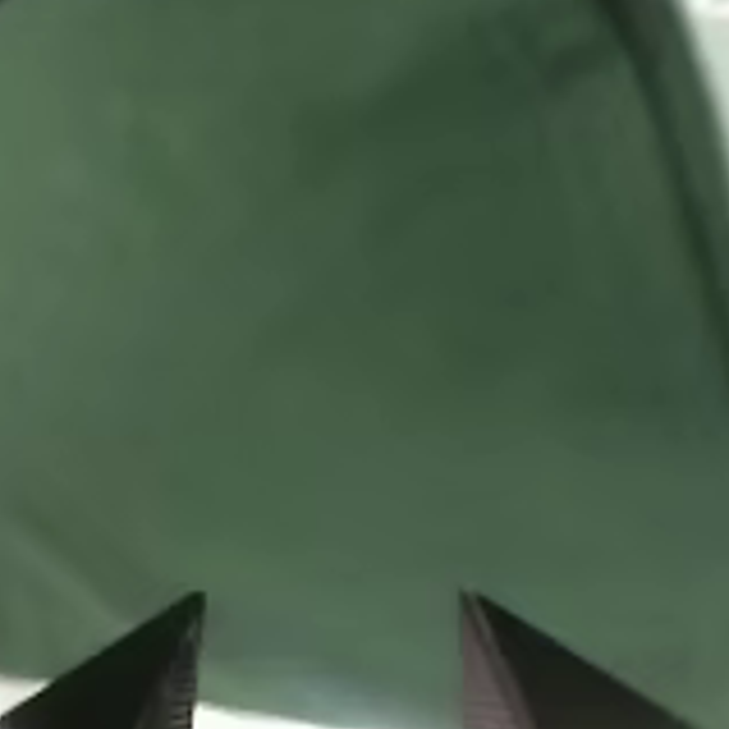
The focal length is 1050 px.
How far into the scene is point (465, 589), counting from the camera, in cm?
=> It's 23.8 centimetres away.
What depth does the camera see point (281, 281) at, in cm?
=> It's 24.4 centimetres away.
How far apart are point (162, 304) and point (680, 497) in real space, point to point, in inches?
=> ~5.2 inches
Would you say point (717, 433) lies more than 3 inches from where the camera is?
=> yes
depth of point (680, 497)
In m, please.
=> I'd say 0.204 metres.
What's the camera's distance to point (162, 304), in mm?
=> Its depth is about 262 millimetres.
